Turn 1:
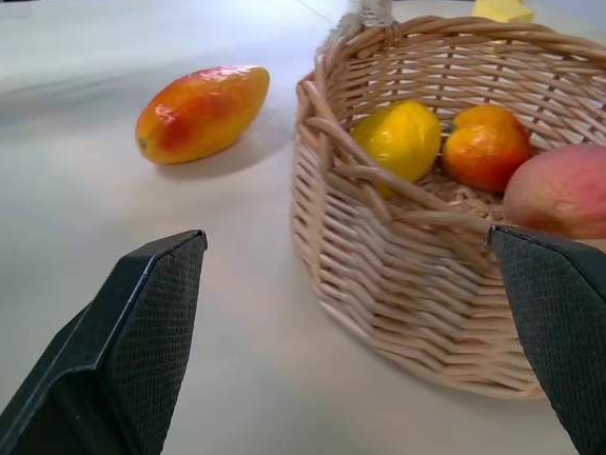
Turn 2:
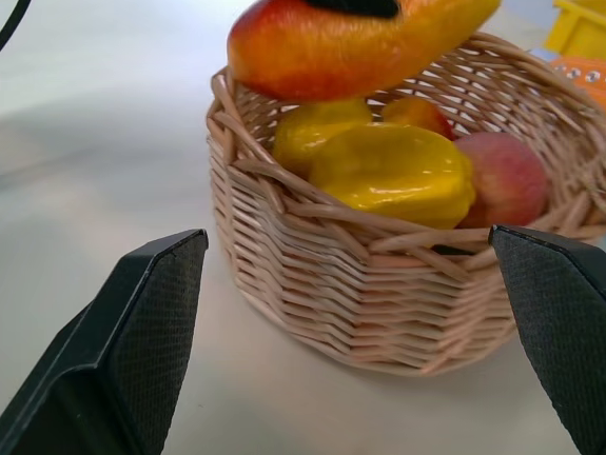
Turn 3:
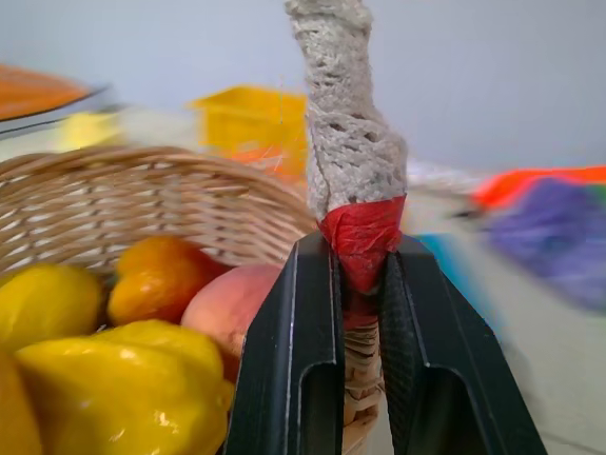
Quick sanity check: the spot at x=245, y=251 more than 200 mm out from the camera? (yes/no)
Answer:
Yes.
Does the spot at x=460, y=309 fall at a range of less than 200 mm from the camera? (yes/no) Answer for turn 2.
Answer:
Yes.
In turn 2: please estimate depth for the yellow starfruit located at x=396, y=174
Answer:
About 205 mm from the camera.
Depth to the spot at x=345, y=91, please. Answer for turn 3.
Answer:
Roughly 81 mm.
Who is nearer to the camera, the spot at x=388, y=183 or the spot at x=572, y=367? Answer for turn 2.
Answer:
The spot at x=572, y=367 is closer.
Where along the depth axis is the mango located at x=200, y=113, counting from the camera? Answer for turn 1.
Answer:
Approximately 279 mm.
